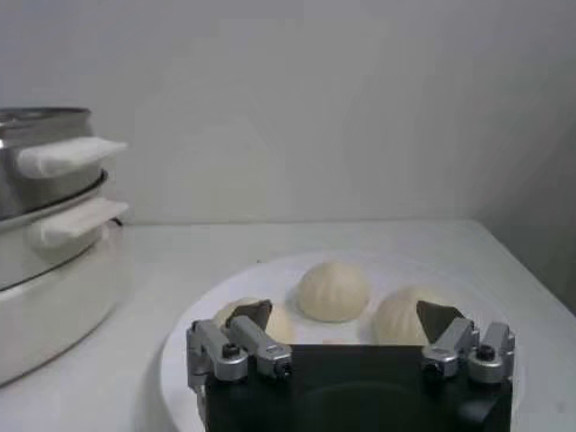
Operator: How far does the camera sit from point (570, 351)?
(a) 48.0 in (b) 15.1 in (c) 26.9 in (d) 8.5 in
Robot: (b) 15.1 in
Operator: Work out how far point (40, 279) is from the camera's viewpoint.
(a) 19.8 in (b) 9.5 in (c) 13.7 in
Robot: (c) 13.7 in
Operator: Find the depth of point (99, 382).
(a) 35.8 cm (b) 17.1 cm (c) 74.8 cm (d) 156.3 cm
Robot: (a) 35.8 cm
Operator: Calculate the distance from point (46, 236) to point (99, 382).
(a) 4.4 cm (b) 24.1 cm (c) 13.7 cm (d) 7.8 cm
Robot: (c) 13.7 cm
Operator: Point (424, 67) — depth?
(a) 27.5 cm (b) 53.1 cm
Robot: (b) 53.1 cm
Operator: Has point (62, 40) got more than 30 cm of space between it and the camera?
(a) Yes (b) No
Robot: (a) Yes
